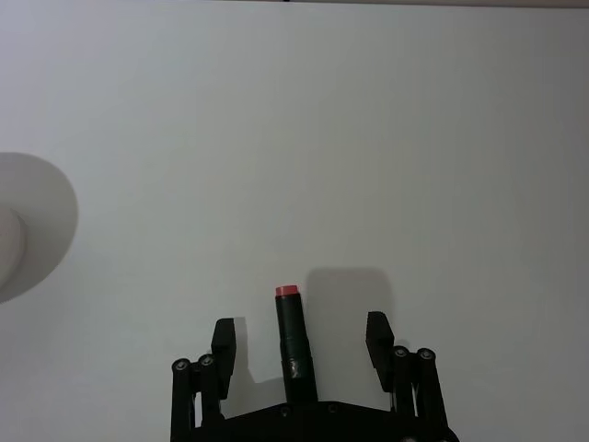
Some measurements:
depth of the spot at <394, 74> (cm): 28
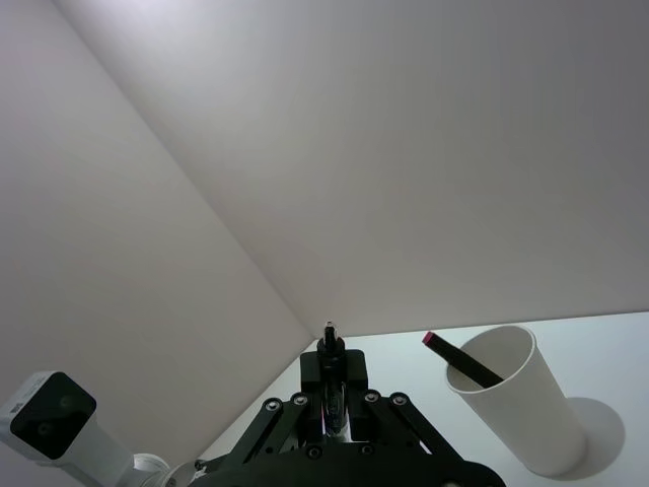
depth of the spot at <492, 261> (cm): 55
